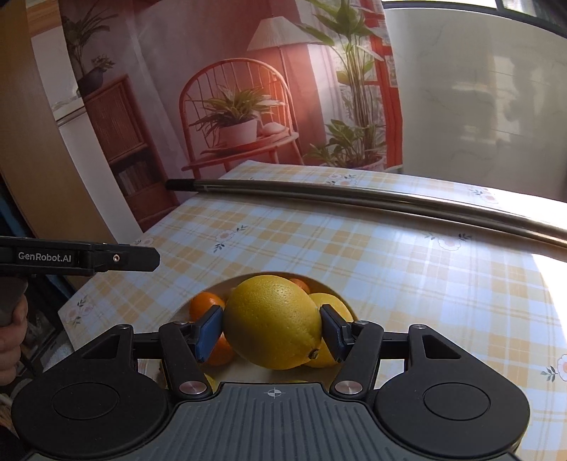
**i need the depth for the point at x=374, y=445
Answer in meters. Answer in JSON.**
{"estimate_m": 0.038}

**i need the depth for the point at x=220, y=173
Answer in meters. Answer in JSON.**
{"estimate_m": 0.998}

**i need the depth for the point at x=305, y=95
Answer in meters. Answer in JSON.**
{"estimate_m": 0.875}

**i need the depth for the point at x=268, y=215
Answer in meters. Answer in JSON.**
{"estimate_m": 0.437}

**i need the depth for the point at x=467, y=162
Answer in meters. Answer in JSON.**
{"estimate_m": 1.041}

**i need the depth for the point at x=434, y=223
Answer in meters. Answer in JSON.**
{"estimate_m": 0.320}

